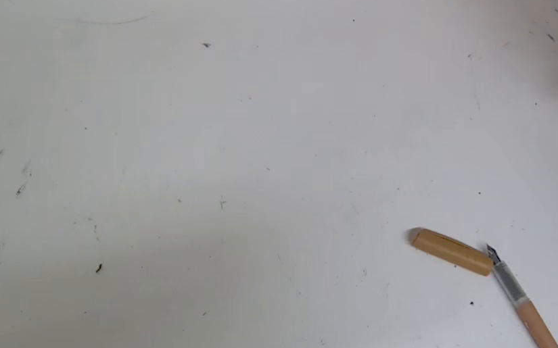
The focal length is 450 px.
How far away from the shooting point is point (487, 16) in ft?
1.425

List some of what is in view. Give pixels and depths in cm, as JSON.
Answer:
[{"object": "tan-brown cap", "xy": [451, 251], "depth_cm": 30.2}]

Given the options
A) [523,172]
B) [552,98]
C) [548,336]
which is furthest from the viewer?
[552,98]

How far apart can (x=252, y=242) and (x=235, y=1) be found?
21.0cm

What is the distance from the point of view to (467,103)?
1.249ft

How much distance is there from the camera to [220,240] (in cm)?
30.7

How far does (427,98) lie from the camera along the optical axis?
14.94 inches

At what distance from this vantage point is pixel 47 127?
34.1 cm

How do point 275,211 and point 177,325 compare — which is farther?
point 275,211

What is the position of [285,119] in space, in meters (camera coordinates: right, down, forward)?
(0.008, -0.037, 0.359)

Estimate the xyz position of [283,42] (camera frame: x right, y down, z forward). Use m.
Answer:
(0.006, -0.101, 0.396)

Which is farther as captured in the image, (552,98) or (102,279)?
(552,98)

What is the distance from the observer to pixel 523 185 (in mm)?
344

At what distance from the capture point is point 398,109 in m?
0.372

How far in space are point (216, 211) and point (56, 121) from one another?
128mm

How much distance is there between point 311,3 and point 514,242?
0.851 feet

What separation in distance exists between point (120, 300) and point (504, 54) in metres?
0.377

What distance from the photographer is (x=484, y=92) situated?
38.8cm
